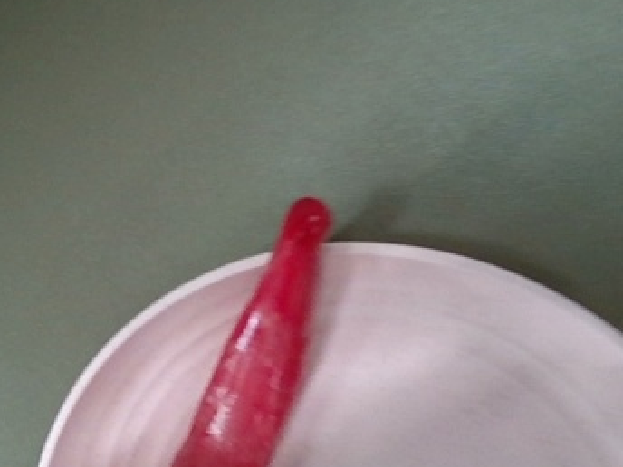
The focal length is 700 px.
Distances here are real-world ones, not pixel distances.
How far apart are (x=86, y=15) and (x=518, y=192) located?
14.0 cm

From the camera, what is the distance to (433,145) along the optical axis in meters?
0.196

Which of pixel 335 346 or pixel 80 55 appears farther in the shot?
pixel 80 55

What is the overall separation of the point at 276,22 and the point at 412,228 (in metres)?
0.071

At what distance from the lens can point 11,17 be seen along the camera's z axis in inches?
8.77

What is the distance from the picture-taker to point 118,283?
0.218m

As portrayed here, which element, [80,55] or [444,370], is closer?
[444,370]

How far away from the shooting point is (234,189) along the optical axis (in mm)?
209

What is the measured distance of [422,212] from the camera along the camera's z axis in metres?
0.197

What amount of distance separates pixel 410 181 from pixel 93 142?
99 mm

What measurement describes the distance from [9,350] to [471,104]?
166 millimetres

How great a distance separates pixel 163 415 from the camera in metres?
0.205

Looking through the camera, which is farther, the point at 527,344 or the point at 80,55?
the point at 80,55

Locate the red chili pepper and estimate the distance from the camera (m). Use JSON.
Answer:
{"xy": [220, 435], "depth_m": 0.183}

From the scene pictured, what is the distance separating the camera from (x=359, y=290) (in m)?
0.187

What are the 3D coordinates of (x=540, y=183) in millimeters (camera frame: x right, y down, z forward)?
(60, -13, 191)

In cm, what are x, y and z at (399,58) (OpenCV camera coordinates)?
(2.4, -4.8, 19.7)

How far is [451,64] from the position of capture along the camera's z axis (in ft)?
0.638
